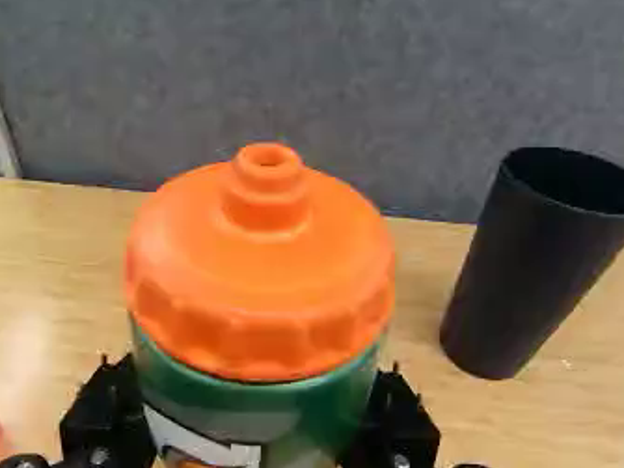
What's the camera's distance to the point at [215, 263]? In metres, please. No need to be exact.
~0.09 m.
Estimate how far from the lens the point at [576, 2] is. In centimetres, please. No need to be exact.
~46 cm.
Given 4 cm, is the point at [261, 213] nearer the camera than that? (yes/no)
No.
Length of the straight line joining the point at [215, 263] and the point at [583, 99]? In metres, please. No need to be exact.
~0.54 m.
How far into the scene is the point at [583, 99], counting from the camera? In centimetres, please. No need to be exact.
~52 cm.
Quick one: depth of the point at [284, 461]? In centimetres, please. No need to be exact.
~11 cm.
